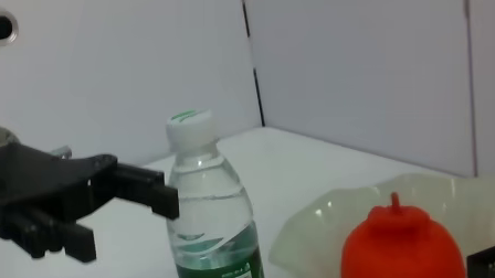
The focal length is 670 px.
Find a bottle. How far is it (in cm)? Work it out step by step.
Position in the image: (218, 266)
Edge pixels: (170, 248), (257, 229)
Span in pixels = sqrt((257 - 170)^2 + (248 - 229)^2) = 89 px
True span ≈ 5.9 cm
Distance = focal length * true span / span in pixels = 670 * 5.9 / 89 = 44.4 cm
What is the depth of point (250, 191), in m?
0.783
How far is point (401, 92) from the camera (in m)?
0.731
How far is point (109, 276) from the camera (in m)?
0.643
